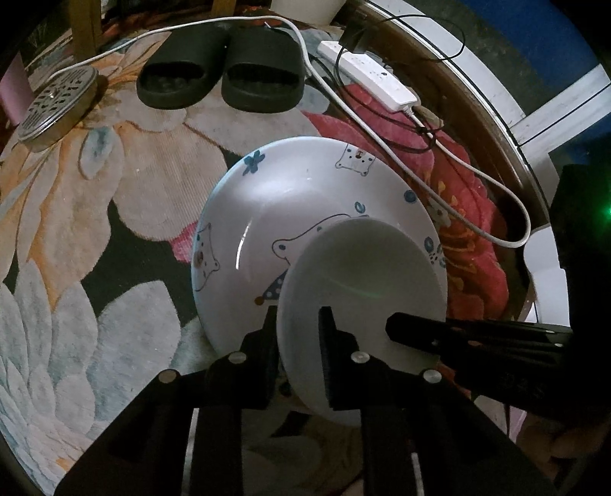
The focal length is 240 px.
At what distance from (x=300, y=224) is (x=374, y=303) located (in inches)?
2.97

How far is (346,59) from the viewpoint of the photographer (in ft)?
0.898

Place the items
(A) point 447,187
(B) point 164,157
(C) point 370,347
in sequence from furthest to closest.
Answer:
(A) point 447,187 → (B) point 164,157 → (C) point 370,347

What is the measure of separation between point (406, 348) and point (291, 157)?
0.150 m

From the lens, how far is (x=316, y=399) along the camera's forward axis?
0.284 ft

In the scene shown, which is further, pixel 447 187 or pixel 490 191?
pixel 490 191

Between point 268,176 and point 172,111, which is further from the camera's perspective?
point 172,111

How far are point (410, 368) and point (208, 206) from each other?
6.00 inches

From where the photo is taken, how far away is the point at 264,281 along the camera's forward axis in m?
0.144

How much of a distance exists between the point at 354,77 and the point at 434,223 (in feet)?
0.841

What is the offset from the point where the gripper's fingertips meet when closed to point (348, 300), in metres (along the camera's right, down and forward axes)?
(0.029, -0.005, 0.021)

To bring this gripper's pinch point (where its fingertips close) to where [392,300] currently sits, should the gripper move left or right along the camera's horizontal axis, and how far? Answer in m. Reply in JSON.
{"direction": "right", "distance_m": 0.060}

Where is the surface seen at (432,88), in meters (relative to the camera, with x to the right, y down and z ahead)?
(0.272, -0.354, 0.355)

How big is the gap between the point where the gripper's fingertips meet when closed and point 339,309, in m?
0.029

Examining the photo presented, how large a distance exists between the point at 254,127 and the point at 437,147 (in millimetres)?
294

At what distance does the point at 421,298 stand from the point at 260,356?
0.112 m

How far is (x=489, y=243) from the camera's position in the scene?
12.12 inches

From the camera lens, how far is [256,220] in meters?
0.150

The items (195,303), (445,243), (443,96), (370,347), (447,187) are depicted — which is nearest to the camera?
(195,303)

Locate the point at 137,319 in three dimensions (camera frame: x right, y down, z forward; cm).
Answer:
(-12.5, 4.8, 13.8)

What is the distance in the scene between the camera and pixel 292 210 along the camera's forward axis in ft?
0.540

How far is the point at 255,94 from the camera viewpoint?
0.195 meters

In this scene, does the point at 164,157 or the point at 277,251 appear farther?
the point at 164,157

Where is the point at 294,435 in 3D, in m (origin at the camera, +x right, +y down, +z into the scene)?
(-0.009, 0.148, 0.150)

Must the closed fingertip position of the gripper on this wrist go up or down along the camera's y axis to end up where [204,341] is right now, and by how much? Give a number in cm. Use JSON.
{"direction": "down", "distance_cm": 2.9}

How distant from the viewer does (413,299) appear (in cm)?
14.4

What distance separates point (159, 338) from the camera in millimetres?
140
